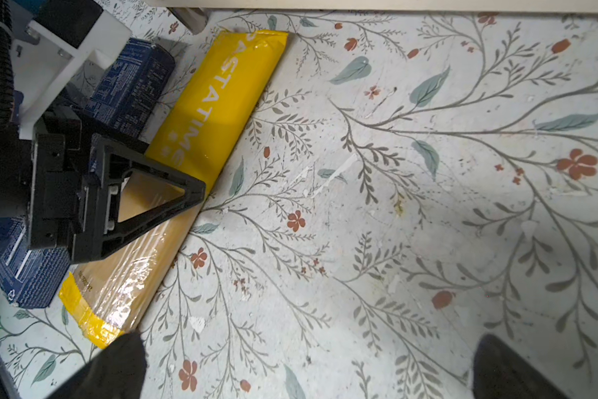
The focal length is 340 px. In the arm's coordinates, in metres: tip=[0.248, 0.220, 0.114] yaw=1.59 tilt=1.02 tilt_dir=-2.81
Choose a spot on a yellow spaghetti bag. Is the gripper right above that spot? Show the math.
Yellow spaghetti bag: at (107, 290)
Going straight down, the gripper lands at: (399, 354)
Gap right in the image ~ -0.221 m
Gap up in the image ~ 0.039 m
Image right, in the arm's axes = (cos(yaw), sin(yaw)) = (cos(1.59), sin(1.59)) = (-0.019, 1.000)
Image up, in the arm's axes = (-sin(yaw), cos(yaw)) = (-1.000, -0.019)
Move = gap right * image right + gap up * image up = -0.221 * (-0.019, 1.000) + 0.039 * (-1.000, -0.019) = (-0.035, -0.222) m
Goal = tip + move = (0.248, 0.220) + (-0.035, -0.222) = (0.213, -0.002) m
Distance to move = sqrt((-0.035)**2 + (-0.222)**2) = 0.225 m
Lined up (within 0.02 m)? 0.225 >= 0.02, so no
